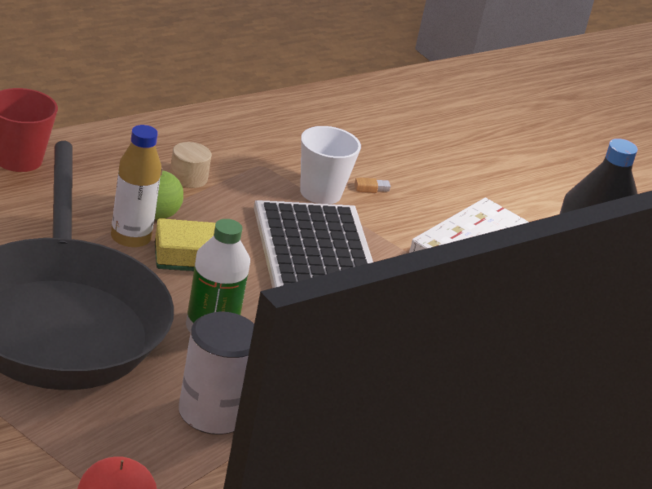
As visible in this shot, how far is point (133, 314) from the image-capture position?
1.888m

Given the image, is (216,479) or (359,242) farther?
(359,242)

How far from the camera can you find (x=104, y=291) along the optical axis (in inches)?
75.38

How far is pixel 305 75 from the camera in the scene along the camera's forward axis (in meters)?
3.771

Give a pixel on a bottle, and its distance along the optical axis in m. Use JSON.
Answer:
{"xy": [137, 189], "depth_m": 1.959}

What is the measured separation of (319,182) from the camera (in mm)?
2134

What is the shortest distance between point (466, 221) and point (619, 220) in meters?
0.835

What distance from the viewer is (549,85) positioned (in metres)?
2.551

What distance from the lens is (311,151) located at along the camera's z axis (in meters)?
2.111

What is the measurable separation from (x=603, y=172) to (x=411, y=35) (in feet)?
7.544

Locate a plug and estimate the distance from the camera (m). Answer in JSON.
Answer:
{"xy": [371, 185], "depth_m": 2.194}

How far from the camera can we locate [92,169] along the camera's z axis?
2.133m

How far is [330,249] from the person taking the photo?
204.2cm

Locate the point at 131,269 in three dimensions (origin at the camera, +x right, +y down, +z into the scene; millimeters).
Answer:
(-220, 28, 1904)

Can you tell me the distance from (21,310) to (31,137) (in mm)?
289

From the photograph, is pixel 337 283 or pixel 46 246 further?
pixel 46 246

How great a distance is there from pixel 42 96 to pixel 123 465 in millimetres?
679

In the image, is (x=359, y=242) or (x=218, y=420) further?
(x=359, y=242)

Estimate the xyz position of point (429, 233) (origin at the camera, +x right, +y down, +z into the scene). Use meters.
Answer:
(0.128, -0.014, 2.090)
